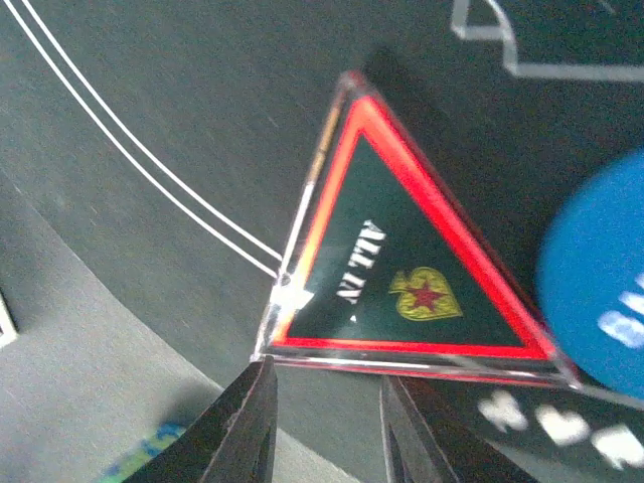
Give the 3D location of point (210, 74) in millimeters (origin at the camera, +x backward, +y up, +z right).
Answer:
(-88, 38, -24)

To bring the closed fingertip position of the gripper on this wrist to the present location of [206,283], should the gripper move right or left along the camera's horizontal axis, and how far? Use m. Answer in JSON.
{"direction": "left", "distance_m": 0.034}

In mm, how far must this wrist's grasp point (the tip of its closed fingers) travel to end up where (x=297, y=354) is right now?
10

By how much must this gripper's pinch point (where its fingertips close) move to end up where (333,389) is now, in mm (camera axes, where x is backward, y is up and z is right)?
(-8, -5, 1)

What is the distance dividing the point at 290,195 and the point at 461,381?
57 millimetres

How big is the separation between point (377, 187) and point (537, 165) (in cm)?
2.8

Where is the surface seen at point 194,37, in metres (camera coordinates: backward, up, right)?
(-0.086, 0.045, -0.027)

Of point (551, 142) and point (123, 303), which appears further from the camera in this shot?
point (123, 303)

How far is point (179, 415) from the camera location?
0.448 feet

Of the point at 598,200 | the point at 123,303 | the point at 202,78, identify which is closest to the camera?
the point at 598,200

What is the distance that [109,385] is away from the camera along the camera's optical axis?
148 mm

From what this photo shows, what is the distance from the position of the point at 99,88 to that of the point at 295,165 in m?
0.059

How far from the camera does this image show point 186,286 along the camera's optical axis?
112 millimetres

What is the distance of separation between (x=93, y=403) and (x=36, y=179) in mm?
91

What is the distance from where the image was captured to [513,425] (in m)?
0.086

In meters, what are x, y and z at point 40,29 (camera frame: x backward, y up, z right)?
(-0.103, 0.056, -0.073)

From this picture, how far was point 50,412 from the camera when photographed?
174 millimetres

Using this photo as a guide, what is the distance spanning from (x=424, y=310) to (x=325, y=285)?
22 millimetres

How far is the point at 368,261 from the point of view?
80 millimetres

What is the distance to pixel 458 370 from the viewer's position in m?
0.081

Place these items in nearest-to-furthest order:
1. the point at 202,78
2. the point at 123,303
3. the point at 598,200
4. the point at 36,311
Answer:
the point at 598,200 → the point at 202,78 → the point at 123,303 → the point at 36,311

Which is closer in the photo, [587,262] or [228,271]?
[587,262]

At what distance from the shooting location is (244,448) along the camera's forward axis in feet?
0.219

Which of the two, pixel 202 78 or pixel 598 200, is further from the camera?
pixel 202 78

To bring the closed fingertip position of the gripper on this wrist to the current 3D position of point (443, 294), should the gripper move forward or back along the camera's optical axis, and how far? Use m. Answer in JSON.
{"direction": "back", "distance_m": 0.020}

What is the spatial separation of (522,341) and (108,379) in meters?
0.142

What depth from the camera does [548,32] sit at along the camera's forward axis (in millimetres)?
62
